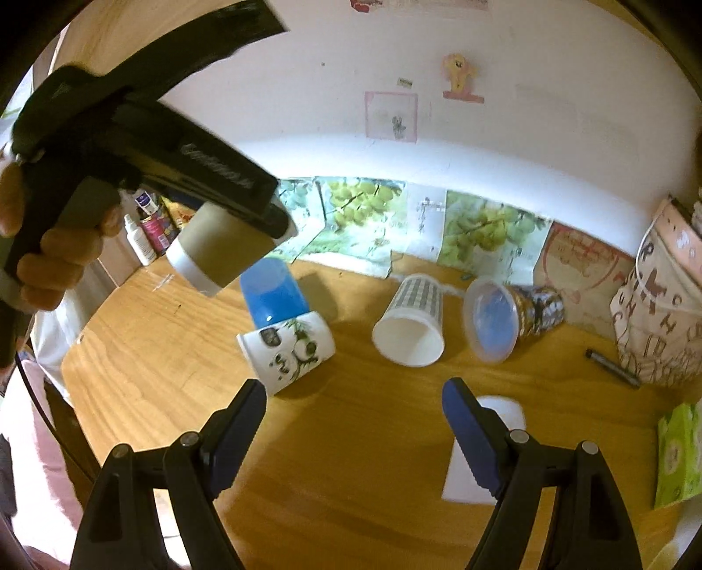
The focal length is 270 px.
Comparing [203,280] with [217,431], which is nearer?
[217,431]

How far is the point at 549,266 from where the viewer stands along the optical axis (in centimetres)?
33.1

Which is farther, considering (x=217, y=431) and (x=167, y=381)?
(x=167, y=381)

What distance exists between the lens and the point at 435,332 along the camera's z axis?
0.239 metres

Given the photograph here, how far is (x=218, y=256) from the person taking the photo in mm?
156

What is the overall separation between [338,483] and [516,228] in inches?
14.87

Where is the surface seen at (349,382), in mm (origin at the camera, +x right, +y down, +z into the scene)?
(-6, 76, 277)

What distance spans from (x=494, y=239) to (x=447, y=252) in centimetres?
7.8

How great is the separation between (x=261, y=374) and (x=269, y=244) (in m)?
0.120

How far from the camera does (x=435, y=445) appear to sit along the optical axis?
8.82 inches

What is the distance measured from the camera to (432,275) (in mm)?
371

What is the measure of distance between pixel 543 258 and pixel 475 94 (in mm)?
249

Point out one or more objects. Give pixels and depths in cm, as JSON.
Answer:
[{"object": "checked cup", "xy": [413, 320], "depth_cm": 24.1}, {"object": "blue cup", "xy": [274, 291], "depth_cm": 30.5}, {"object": "panda cup", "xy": [285, 351], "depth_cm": 24.2}]

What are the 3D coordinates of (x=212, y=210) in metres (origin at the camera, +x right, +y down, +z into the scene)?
(-0.093, -0.065, 0.150)

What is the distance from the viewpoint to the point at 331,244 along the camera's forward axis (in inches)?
17.14

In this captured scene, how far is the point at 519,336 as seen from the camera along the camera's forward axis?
225 millimetres

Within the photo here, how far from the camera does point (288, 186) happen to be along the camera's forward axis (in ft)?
1.425

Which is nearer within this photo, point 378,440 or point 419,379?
point 378,440
